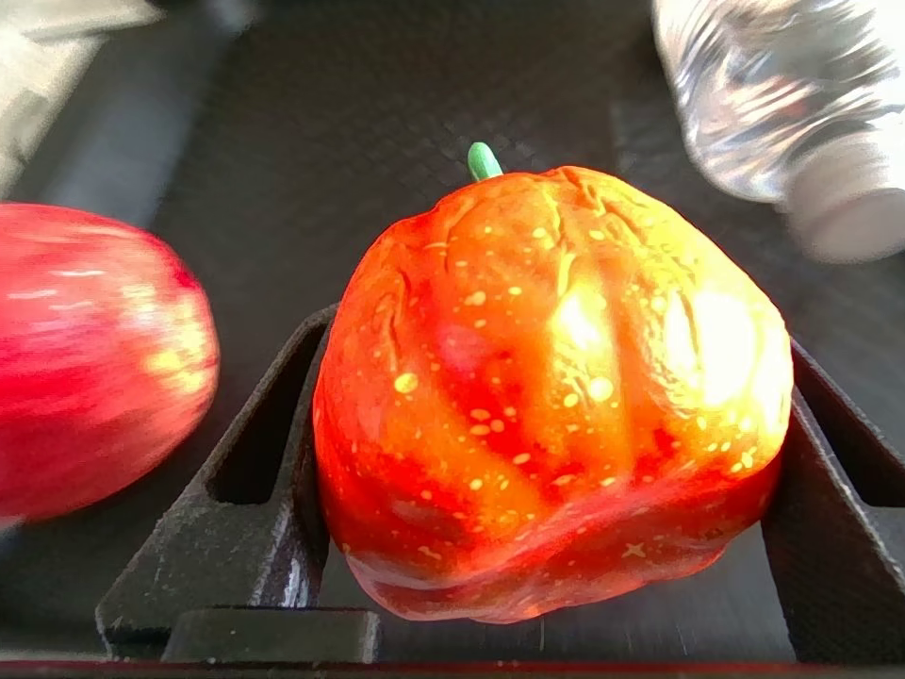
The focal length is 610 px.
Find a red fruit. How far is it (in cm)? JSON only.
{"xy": [52, 340], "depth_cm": 13.5}
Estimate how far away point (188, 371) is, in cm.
16.1
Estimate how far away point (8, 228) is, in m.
0.14
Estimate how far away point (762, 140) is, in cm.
16.9
